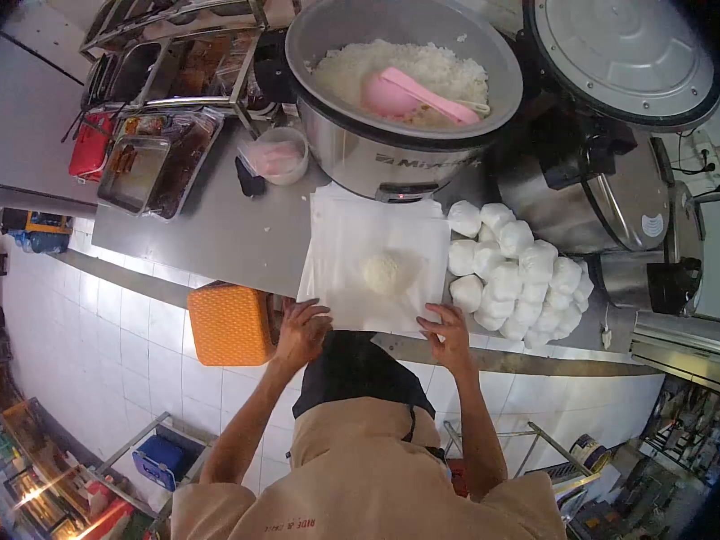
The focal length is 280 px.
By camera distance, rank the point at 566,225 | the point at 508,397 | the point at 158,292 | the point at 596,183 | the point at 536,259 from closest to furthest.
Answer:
the point at 596,183
the point at 536,259
the point at 566,225
the point at 158,292
the point at 508,397

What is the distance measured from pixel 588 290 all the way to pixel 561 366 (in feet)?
4.63

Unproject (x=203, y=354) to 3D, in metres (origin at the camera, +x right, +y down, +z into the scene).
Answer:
(-0.540, 0.291, 0.816)

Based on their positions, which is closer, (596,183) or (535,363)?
(596,183)

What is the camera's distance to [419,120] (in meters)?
0.40

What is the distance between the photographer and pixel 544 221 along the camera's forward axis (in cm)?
50.5

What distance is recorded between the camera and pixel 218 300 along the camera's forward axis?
0.83 m

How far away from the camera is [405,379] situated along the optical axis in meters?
0.63

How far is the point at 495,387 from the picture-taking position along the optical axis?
145.6 centimetres

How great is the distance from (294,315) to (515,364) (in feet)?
4.88

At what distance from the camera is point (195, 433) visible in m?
1.32

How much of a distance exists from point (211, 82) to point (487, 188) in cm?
71.7

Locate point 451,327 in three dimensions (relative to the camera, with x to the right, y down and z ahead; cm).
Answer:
(18.2, 11.3, 52.2)

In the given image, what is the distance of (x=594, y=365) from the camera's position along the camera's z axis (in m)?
1.69

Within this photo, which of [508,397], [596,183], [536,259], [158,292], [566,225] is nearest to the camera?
[596,183]

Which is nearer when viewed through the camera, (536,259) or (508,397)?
(536,259)

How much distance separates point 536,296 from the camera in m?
0.49

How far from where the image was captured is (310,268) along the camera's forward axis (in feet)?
1.94

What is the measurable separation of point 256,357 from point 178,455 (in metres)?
1.21

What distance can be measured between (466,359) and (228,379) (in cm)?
142.7

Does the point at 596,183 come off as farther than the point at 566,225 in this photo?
No

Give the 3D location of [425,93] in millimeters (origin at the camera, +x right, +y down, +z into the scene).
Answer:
(101, -262, 342)

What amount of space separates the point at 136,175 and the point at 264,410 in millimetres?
667
